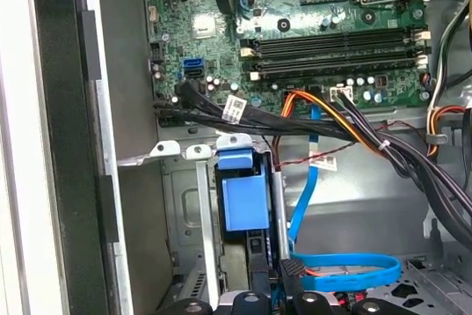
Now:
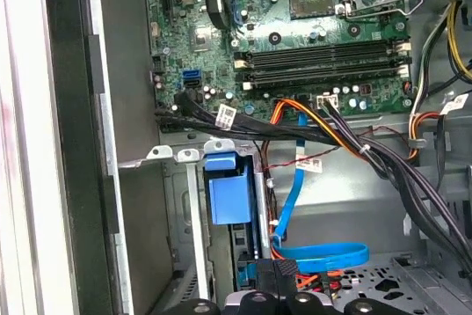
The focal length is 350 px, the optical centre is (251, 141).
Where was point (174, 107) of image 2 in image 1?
[174, 99]
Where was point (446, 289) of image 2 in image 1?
[468, 295]
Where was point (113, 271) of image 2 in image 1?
[112, 286]
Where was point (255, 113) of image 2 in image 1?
[262, 105]
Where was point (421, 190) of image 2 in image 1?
[447, 189]
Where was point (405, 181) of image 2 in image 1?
[431, 180]
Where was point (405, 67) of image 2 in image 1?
[425, 57]
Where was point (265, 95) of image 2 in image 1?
[274, 86]
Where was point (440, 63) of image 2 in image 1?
[459, 54]
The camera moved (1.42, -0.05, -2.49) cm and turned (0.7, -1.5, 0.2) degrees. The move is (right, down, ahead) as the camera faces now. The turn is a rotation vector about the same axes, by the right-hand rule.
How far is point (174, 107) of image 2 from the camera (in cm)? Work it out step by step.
Same point in image 1: (174, 99)
Lens distortion: small
Without the rotation = (174, 99) rotated by (-0.7, 1.5, -0.2) degrees = (184, 104)
Disparity in x = 184 - 174 = 10 px
Pixels from centre = 184 - 251 = -67 px
Depth = (focal length · move right - pixels from centre · move ahead) / disparity = (350 · 1.42 - (-67) · (-2.49)) / 10 = (497 - 166.83) / 10 = 330.17 / 10 = 33.0 cm
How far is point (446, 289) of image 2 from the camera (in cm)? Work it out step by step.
Same point in image 1: (468, 295)
Lens distortion: small
Without the rotation = (468, 295) rotated by (-0.7, 1.5, -0.2) degrees = (483, 302)
Disparity in x = 483 - 446 = 37 px
Pixels from centre = 483 - 251 = 232 px
Depth = (focal length · move right - pixels from centre · move ahead) / disparity = (350 · 1.42 - 232 · (-2.49)) / 37 = (497 - (-577.68)) / 37 = 1074.68 / 37 = 29.0 cm
